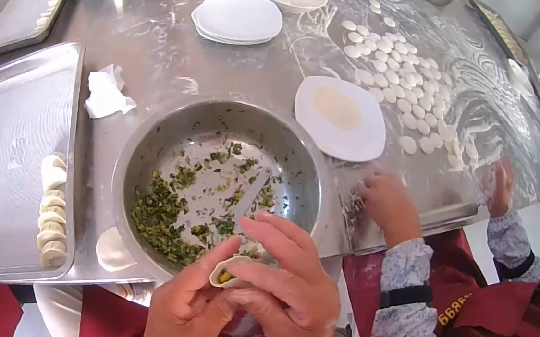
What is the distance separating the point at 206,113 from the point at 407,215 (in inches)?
13.39

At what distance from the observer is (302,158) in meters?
0.436

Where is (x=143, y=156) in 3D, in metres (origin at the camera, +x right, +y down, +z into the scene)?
(-0.180, -0.020, 0.396)

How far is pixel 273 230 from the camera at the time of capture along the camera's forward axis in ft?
0.780

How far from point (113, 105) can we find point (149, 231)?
237mm

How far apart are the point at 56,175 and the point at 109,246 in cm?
15.9

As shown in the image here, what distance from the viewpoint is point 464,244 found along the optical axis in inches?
25.54

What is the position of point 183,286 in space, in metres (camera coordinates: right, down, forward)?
(-0.066, 0.094, 0.214)

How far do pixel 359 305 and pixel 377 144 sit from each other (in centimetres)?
31.9

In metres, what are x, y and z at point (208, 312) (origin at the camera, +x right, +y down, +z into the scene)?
(-0.047, 0.119, 0.220)

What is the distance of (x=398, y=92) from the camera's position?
0.646 m

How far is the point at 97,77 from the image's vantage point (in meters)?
0.452

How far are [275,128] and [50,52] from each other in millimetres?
505

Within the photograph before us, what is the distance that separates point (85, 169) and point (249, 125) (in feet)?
1.005

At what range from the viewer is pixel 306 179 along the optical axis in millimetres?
433

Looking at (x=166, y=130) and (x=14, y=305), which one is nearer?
(x=166, y=130)

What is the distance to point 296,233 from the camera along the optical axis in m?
0.247

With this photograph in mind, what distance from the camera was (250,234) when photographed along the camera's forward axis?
0.758ft

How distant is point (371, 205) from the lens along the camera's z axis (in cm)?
44.5
